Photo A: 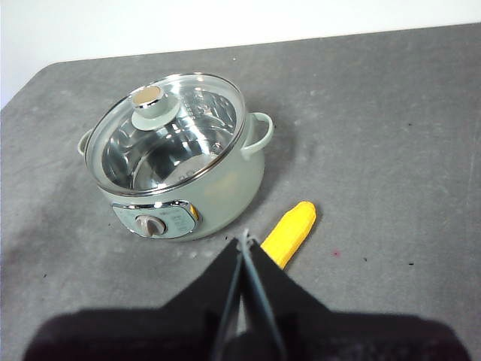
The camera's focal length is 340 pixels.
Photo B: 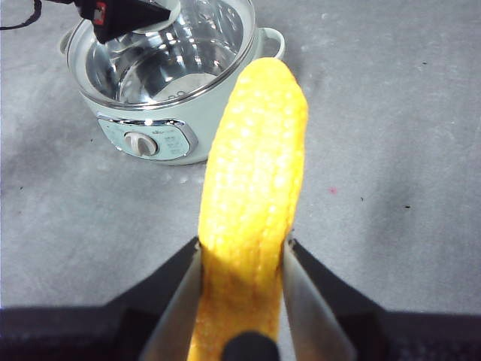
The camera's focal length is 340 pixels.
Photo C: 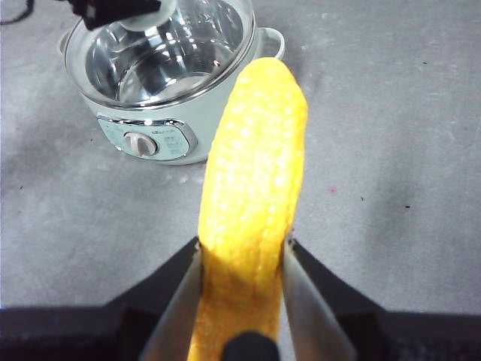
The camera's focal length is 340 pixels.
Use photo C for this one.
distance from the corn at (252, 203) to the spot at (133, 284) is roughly 34.7 centimeters
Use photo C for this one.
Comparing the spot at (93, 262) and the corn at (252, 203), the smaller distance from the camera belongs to the corn at (252, 203).
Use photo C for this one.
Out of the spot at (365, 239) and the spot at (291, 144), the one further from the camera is the spot at (365, 239).
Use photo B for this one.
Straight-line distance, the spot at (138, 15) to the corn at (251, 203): 35.8 centimeters.
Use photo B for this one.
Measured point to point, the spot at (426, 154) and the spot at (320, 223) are 17.2 centimeters apart.
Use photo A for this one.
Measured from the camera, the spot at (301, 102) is 65.2 centimeters away.
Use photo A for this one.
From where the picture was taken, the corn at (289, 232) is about 44.3 centimeters away.
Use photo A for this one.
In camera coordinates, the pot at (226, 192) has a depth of 45.0 centimeters.
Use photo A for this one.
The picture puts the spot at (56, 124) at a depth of 80.0 centimeters.
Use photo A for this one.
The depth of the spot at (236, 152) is 43.4 centimeters.
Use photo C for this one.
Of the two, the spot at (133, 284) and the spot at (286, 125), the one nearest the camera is the spot at (286, 125).
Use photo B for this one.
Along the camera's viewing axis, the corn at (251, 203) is 11.5 centimeters out.
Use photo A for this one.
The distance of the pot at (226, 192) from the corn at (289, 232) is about 9.9 centimeters.
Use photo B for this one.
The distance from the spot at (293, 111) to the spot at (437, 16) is 59.2 centimeters.
